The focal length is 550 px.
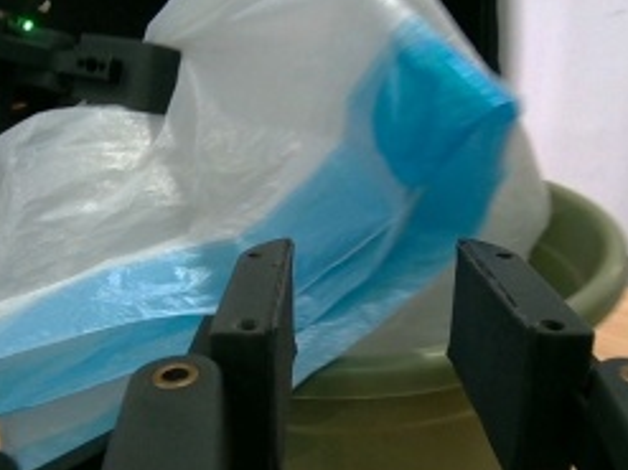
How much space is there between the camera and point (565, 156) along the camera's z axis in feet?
5.971

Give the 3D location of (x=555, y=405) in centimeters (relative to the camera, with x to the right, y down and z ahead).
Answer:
(3.3, 2.3, 7.3)

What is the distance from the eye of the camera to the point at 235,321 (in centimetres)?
7.3

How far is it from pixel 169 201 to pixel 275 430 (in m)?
0.112

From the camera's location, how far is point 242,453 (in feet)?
0.244

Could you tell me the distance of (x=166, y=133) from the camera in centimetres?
18.5

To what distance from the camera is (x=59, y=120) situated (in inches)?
7.25

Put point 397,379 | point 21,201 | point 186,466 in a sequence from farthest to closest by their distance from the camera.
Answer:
point 21,201, point 397,379, point 186,466

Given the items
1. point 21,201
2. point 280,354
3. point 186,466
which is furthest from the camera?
point 21,201

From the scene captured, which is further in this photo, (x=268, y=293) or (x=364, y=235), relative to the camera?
(x=364, y=235)

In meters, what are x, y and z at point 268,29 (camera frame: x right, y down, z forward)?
(-0.014, -0.065, 0.178)

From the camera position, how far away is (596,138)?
1.741 meters

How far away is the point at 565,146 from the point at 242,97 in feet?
6.094

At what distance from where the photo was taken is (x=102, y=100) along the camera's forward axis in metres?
0.192

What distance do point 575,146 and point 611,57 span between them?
0.932 feet

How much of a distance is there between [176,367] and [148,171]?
0.401ft

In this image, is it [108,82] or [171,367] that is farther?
[108,82]

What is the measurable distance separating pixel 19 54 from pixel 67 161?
0.047m

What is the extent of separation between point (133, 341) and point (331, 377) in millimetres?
53

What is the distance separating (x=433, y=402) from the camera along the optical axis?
154 millimetres

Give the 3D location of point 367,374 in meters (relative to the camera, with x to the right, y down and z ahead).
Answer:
(0.015, 0.038, 0.149)

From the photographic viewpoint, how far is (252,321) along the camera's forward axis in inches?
2.90

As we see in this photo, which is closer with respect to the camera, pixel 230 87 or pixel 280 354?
pixel 280 354
